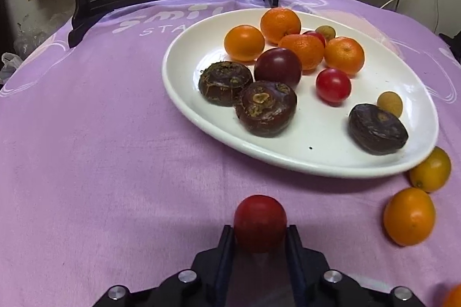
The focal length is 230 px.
For someone looking through this camera's viewfinder, is the white plate @ column 316, row 144 on their left or right?
right

After releasing the dark wrinkled fruit @ column 375, row 128, which way in the camera image should the wrist move to get to the cherry tomato @ column 259, row 224, right or left?
left

Of the dark wrinkled fruit @ column 375, row 128 or the cherry tomato @ column 259, row 224, which would a right-moving sweep hit last?
the dark wrinkled fruit

Stitching this image onto the right end of a panorama, would the white plate @ column 316, row 144 sit nearer the stitch line than the far edge?
no

